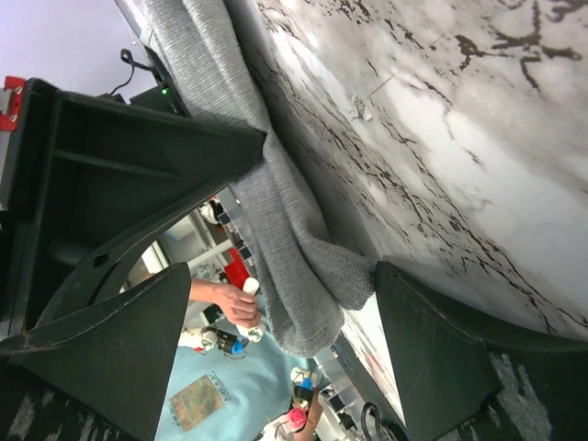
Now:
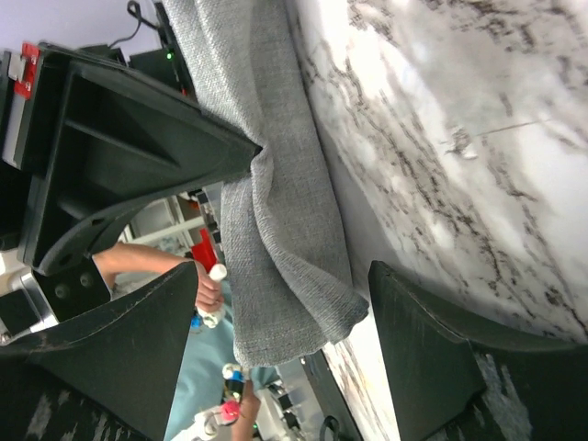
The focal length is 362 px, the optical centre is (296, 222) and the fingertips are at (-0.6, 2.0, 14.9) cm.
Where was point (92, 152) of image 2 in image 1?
[85, 187]
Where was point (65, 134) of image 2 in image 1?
[55, 168]
